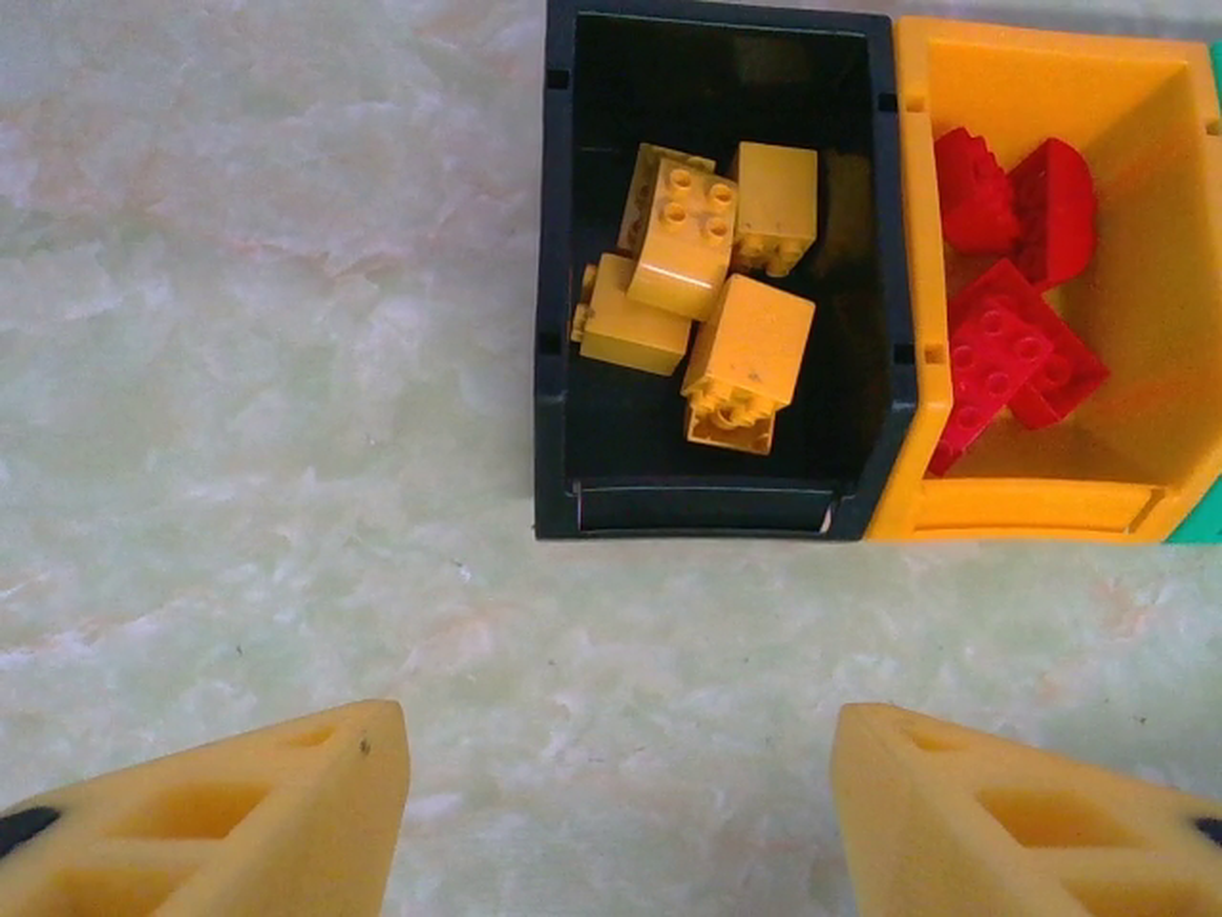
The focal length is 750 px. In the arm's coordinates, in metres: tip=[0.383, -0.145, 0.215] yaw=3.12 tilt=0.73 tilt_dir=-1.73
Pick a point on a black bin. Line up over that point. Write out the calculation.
Black bin: at (556, 268)
Going straight down, the gripper lands at: (558, 643)
Gap right in the picture ≈ -0.007 m
Gap up in the picture ≈ 0.115 m
Picture right, in the arm's axes = (cos(yaw), sin(yaw)) = (cos(3.12), sin(3.12)) = (-1.000, 0.022)
Picture up, in the arm's axes = (-sin(yaw), cos(yaw)) = (-0.022, -1.000)
Move = gap right × picture right + gap up × picture up = -0.007 × (-1.000, 0.022) + 0.115 × (-0.022, -1.000) = (0.004, -0.115) m
New position = tip + move = (0.383, -0.145) + (0.004, -0.115) = (0.387, -0.260) m
Length of the move = √(0.004² + (-0.115)²) = 0.115 m
Lined up already (within 0.02 m)? 0.115 ≥ 0.02, so no
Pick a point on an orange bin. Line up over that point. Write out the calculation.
Orange bin: at (1012, 507)
Going straight down, the gripper lands at: (558, 643)
Gap right in the picture ≈ 0.163 m
Gap up in the picture ≈ 0.051 m
Picture right, in the arm's axes = (cos(yaw), sin(yaw)) = (cos(3.12), sin(3.12)) = (-1.000, 0.022)
Picture up, in the arm's axes = (-sin(yaw), cos(yaw)) = (-0.022, -1.000)
Move = gap right × picture right + gap up × picture up = 0.163 × (-1.000, 0.022) + 0.051 × (-0.022, -1.000) = (-0.164, -0.047) m
New position = tip + move = (0.383, -0.145) + (-0.164, -0.047) = (0.219, -0.192) m
Length of the move = √((-0.164)² + (-0.047)²) = 0.171 m
Lined up already (within 0.02 m)? 0.171 ≥ 0.02, so no
